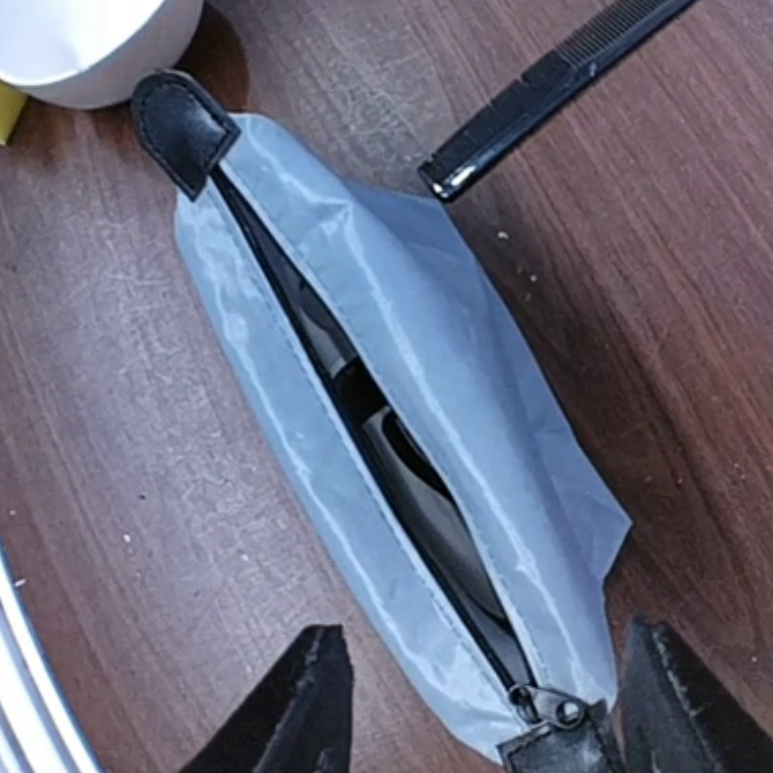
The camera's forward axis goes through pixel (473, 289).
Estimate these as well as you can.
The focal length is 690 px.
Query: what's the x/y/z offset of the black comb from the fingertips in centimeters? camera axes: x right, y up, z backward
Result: 4.7, 15.9, -20.6
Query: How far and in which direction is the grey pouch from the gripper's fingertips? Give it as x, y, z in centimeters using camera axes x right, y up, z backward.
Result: -0.2, -0.5, -7.4
